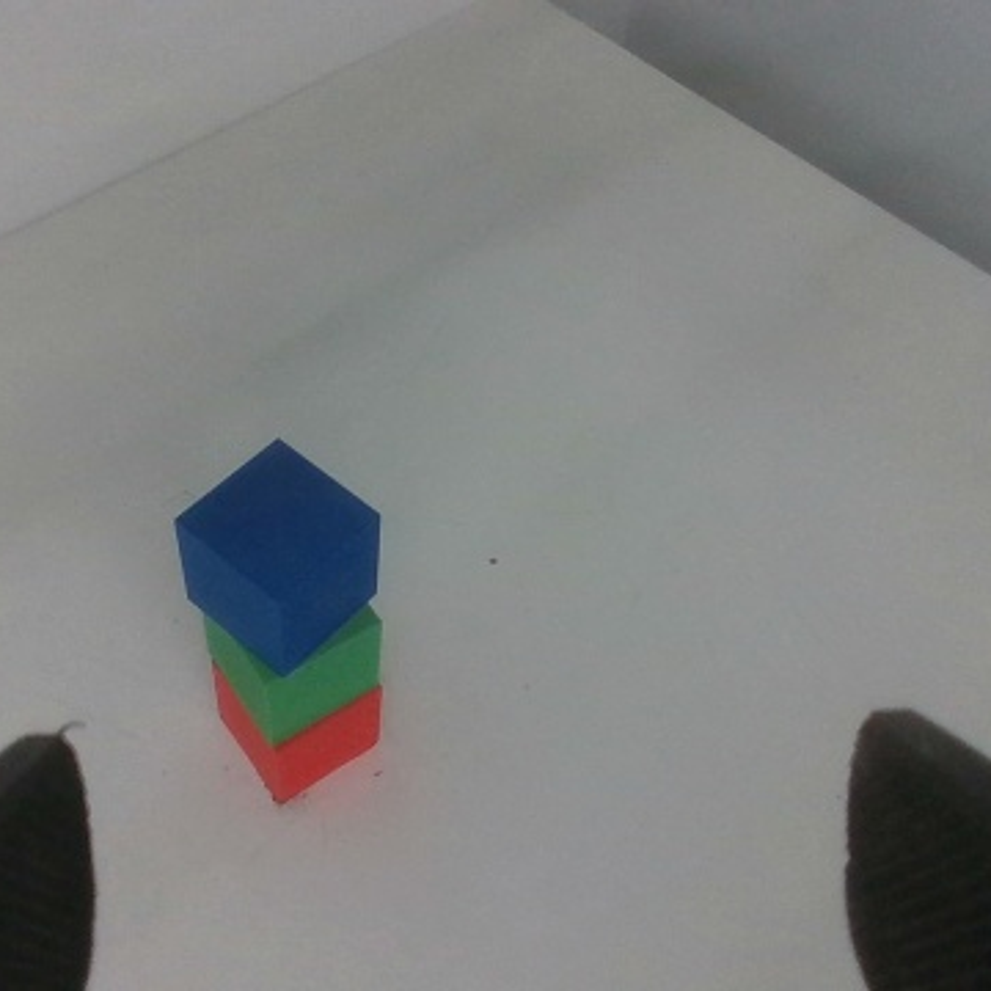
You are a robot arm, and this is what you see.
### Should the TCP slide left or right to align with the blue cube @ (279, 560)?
Left

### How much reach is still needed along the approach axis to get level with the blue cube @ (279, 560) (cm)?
28 cm

